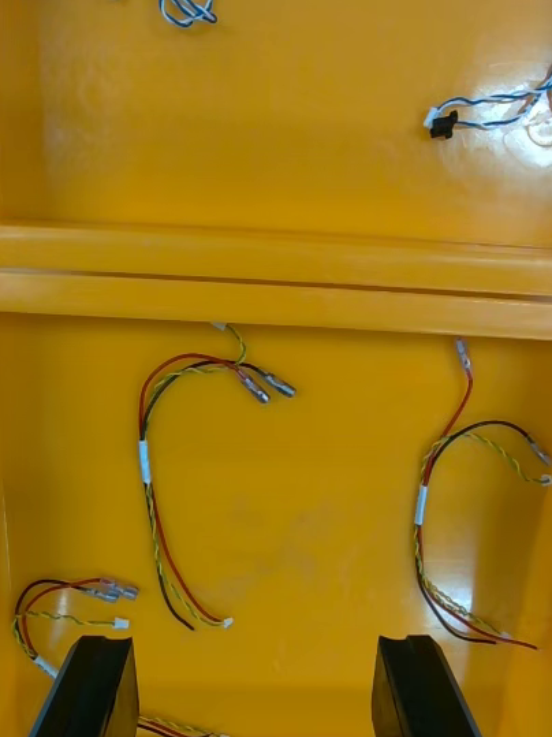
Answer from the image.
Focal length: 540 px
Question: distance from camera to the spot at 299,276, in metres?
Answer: Around 0.21 m

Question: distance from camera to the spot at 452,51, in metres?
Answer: Around 0.25 m

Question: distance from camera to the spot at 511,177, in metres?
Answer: Around 0.26 m

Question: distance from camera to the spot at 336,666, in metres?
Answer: Around 0.32 m

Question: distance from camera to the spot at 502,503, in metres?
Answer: Around 0.30 m

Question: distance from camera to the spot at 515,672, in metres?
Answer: Around 0.32 m

